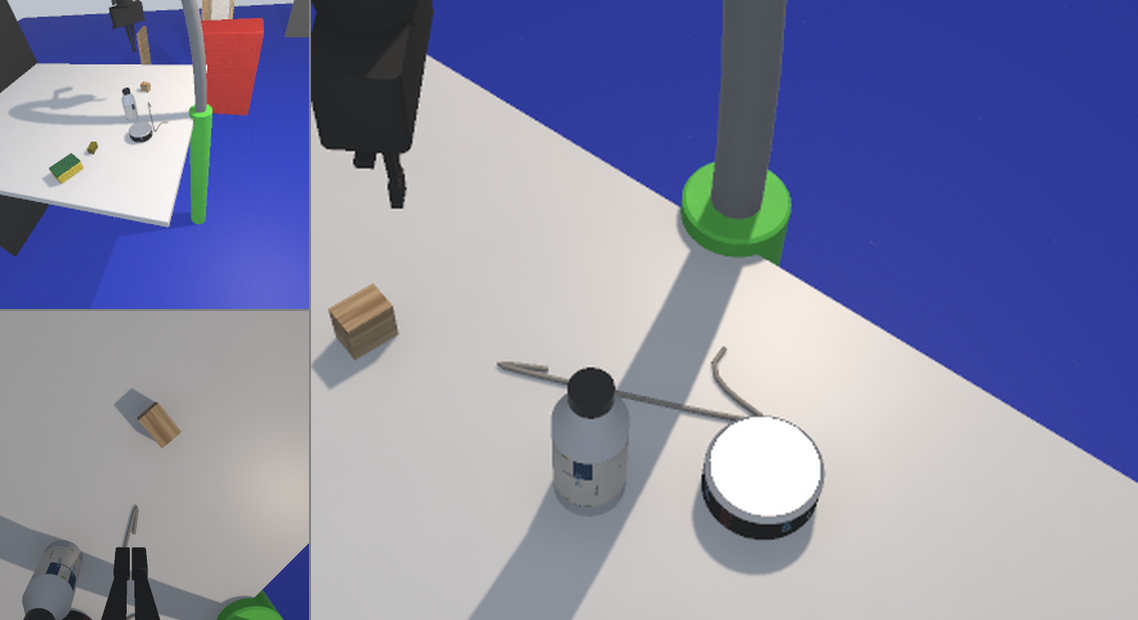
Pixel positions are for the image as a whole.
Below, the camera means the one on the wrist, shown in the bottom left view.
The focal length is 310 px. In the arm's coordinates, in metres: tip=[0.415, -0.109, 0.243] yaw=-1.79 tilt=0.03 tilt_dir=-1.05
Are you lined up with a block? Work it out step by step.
Block: pixel (159, 424)
Spot straight below the gripper: (127, 466)
Offset right in the picture ≈ 0.031 m
Offset up in the picture ≈ 0.052 m
Picture right, in the arm's axes = (cos(yaw), sin(yaw)) = (cos(-1.79), sin(-1.79)) = (-0.217, -0.976)
Picture up, in the arm's axes = (-sin(yaw), cos(yaw)) = (0.976, -0.217)
Move = offset right * picture right + offset up * picture up = 0.031 * (-0.217, -0.976) + 0.052 * (0.976, -0.217) = (0.044, -0.042) m
New position = tip + move = (0.415, -0.109) + (0.044, -0.042) = (0.459, -0.151) m
Distance to move = sqrt(0.044^2 + (-0.042)^2) = 0.061 m
Lined up (within 0.02 m)? 0.061 >= 0.02, so no
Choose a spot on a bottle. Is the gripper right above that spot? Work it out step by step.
Bottle: pixel (50, 590)
Spot straight below the gripper: (127, 466)
Offset right in the picture ≈ -0.078 m
Offset up in the picture ≈ -0.101 m
Picture right, in the arm's axes = (cos(yaw), sin(yaw)) = (cos(-1.79), sin(-1.79)) = (-0.217, -0.976)
Picture up, in the arm's axes = (-sin(yaw), cos(yaw)) = (0.976, -0.217)
Move = offset right * picture right + offset up * picture up = -0.078 * (-0.217, -0.976) + (-0.101) * (0.976, -0.217) = (-0.082, 0.098) m
New position = tip + move = (0.415, -0.109) + (-0.082, 0.098) = (0.333, -0.011) m
Distance to move = sqrt((-0.082)^2 + 0.098^2) = 0.128 m
Lined up (within 0.02 m)? 0.128 >= 0.02, so no
